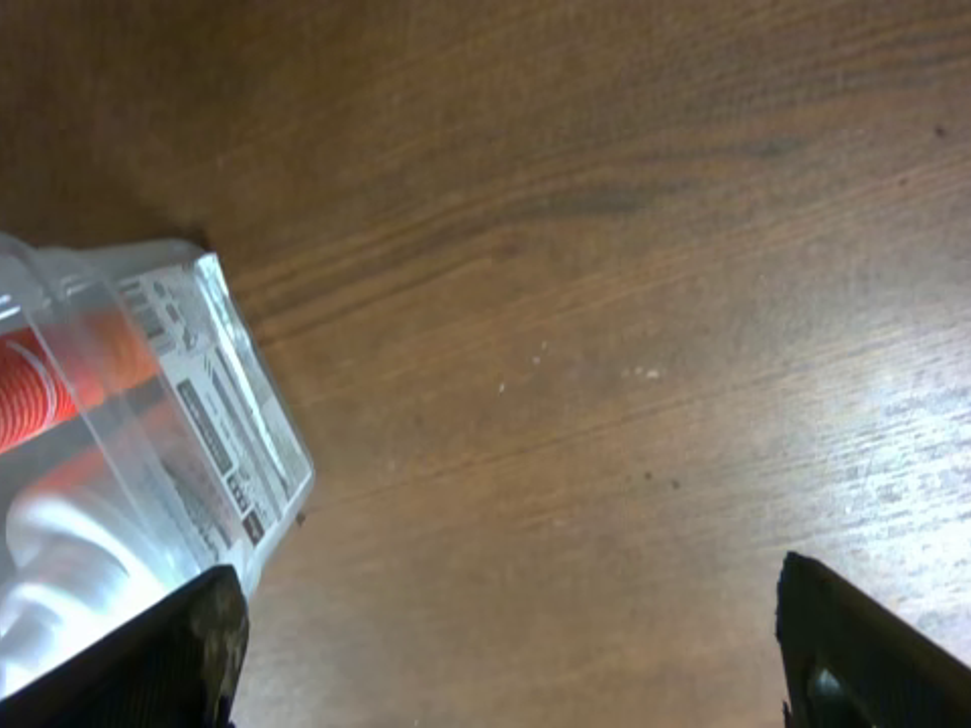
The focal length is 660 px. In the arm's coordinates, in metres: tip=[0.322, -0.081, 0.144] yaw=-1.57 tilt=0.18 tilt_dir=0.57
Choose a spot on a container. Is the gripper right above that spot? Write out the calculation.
Container: pixel (53, 583)
Spot straight below the gripper: (529, 341)
Error right in the picture ≈ -0.109 m
Error up in the picture ≈ -0.035 m
Picture right, in the arm's axes = (cos(yaw), sin(yaw)) = (cos(-1.57), sin(-1.57)) = (0.001, -1.000)
Picture up, in the arm's axes = (-sin(yaw), cos(yaw)) = (1.000, 0.001)
Move = error right × picture right + error up × picture up = -0.109 × (0.001, -1.000) + (-0.035) × (1.000, 0.001) = (-0.035, 0.109) m
Goal = tip + move = (0.322, -0.081) + (-0.035, 0.109) = (0.287, 0.028) m
Length of the move = √((-0.035)² + 0.109²) = 0.114 m
Lined up (within 0.02 m)? 0.114 ≥ 0.02, so no
